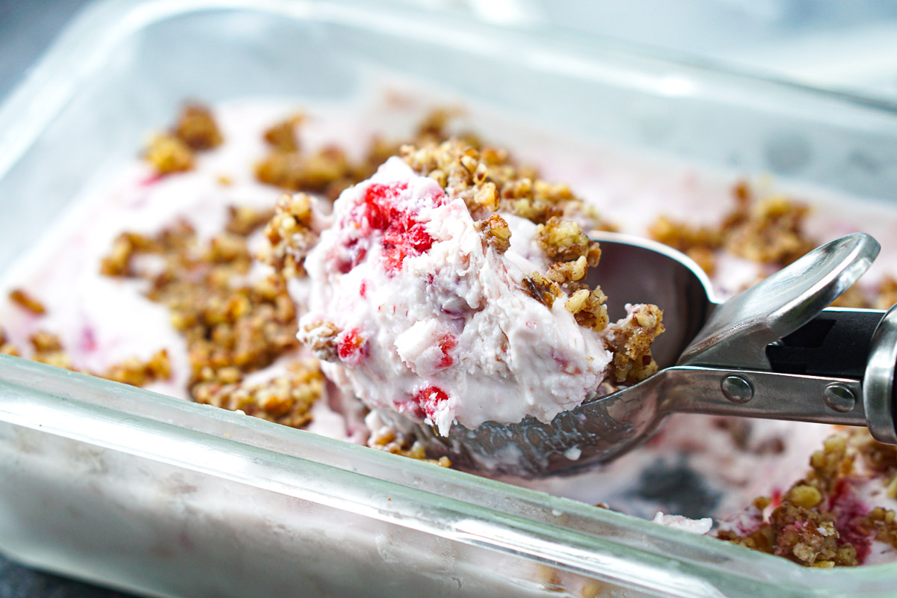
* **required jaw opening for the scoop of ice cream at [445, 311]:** 54 millimetres
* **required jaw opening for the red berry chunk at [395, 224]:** 14 millimetres
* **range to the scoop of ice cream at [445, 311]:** 211 millimetres
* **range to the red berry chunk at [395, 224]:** 218 millimetres
